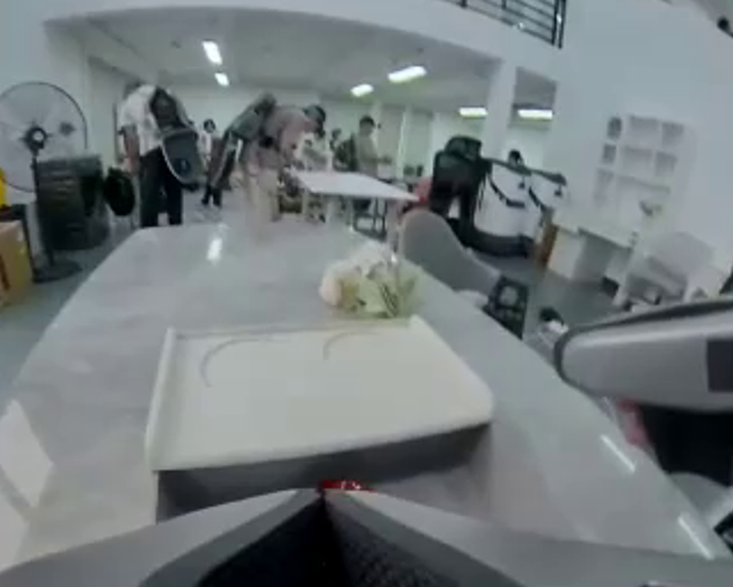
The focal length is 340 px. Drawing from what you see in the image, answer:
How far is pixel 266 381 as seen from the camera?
0.246 meters

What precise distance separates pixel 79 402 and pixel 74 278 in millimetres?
2669

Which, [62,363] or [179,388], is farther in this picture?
[62,363]

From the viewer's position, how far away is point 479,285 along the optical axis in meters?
1.268

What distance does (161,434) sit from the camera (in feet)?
0.574

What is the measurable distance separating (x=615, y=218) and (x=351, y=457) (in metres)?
4.520

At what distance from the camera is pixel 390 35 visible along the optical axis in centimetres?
372.9

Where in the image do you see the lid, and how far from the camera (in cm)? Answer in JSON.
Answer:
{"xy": [312, 388], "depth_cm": 24.9}

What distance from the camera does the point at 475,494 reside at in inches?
10.12

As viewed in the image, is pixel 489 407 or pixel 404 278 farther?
pixel 404 278

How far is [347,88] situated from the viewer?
529.3 cm

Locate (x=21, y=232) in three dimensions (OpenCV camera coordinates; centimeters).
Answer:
(-239.0, -49.3, 174.4)

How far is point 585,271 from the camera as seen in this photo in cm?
376.4

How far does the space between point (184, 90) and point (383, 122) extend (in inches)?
134.15

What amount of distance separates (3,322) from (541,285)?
4504 mm

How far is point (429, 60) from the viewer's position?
460.7cm

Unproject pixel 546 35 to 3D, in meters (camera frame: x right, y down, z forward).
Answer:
(2.617, -3.657, 4.185)

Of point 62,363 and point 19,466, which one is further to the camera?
point 62,363
